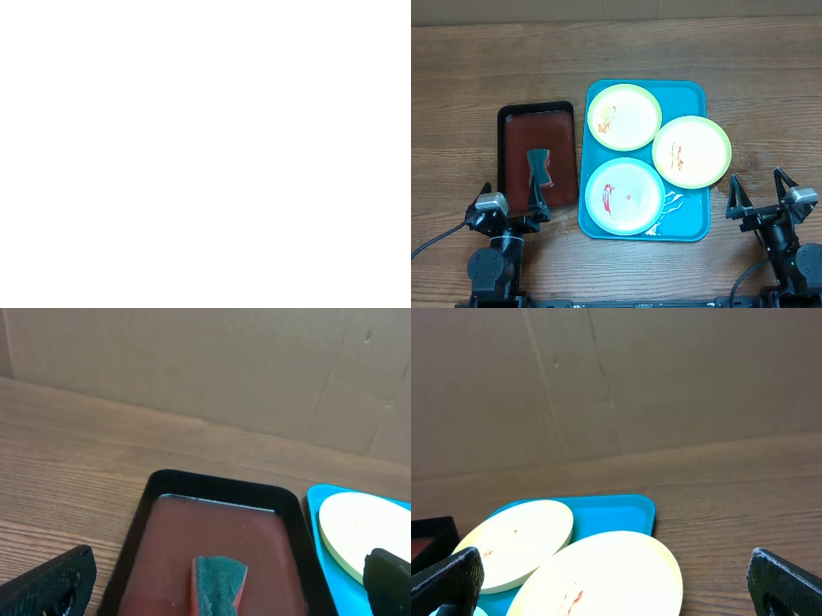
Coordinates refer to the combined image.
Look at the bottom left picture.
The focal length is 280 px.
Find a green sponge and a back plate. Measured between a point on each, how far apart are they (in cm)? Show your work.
Green sponge: pixel (219, 582), depth: about 24.7 cm
Back plate: pixel (393, 535), depth: about 38.9 cm
Gap in the image plane: about 23.8 cm
Depth gap = 38.9 - 24.7 = 14.2 cm
Total distance = sqrt(gap in the image plane^2 + depth gap^2) = sqrt(23.8^2 + 14.2^2) = 27.7 cm
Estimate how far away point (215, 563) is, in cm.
26.1
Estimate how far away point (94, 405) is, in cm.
55.2
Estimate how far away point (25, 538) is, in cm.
27.2
